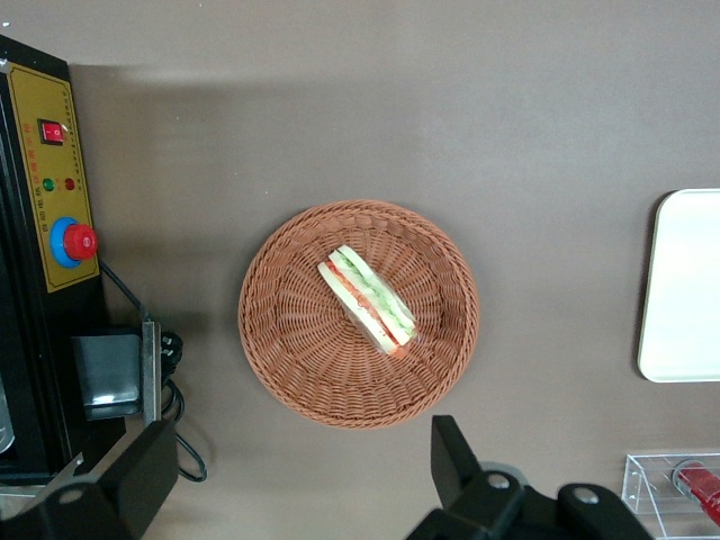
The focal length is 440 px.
the spot at (402, 45)/the spot at (534, 440) farther from lens: spot at (534, 440)
spatial distance the spot at (402, 45) to the spot at (438, 207) (cm): 19.7
3D distance between the spot at (610, 338) and the spot at (375, 486) (cm): 39.9
distance camera to the spot at (375, 486) (cm): 64.9
Distance (the spot at (534, 440), the spot at (614, 36)) (cm): 54.0
